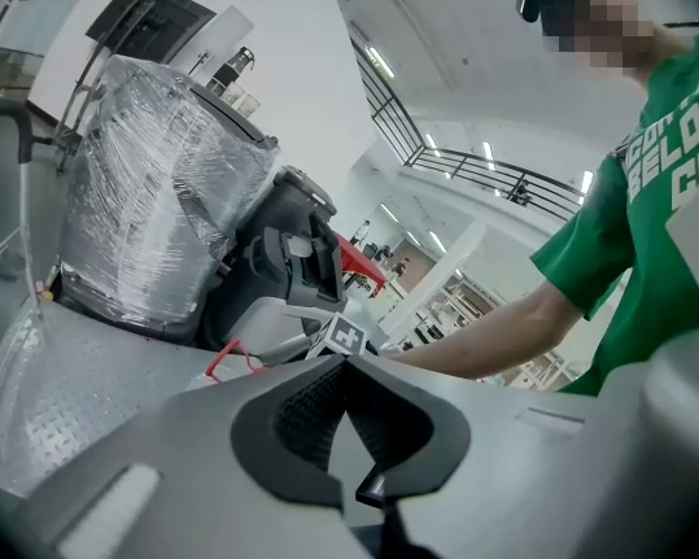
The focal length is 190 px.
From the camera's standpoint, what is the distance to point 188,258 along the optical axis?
0.578m

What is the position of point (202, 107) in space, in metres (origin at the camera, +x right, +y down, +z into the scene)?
(-0.405, -0.466, 0.337)

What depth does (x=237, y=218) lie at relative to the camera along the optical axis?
67.6cm

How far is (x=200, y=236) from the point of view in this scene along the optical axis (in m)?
0.565

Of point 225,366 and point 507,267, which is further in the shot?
point 507,267

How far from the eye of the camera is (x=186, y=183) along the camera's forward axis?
439 millimetres

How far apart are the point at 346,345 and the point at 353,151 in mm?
2431

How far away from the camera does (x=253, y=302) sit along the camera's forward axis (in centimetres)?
81.3

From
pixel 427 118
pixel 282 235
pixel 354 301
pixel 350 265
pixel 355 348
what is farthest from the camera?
pixel 427 118

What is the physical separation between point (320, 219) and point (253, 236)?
27.70 inches

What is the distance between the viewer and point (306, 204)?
4.611ft

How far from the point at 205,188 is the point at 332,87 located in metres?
2.014

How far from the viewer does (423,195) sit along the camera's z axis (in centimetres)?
360.8

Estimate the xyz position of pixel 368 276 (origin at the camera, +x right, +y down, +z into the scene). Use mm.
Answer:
(214, -27, 2143)

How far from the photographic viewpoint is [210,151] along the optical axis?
0.426 metres

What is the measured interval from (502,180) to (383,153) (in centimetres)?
242.5

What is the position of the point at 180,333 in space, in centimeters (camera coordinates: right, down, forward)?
(-76.0, 26.4, 71.4)

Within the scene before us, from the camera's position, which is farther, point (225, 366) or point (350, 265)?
point (350, 265)

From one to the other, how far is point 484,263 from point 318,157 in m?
4.975

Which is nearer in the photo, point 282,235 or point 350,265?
point 282,235

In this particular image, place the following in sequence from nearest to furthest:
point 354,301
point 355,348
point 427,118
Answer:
point 355,348 → point 354,301 → point 427,118

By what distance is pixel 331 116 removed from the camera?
5.575 feet

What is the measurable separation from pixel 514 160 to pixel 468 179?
3528 mm
